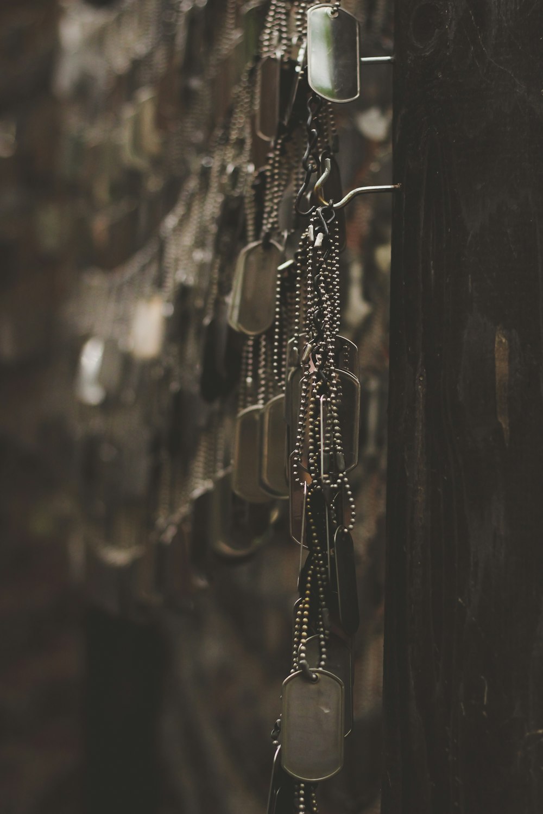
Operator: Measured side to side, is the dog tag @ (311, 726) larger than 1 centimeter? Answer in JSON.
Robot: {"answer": true}
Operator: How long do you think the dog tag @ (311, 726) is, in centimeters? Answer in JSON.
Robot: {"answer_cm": 5.0}
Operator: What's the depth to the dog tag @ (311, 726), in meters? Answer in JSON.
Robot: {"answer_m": 0.498}
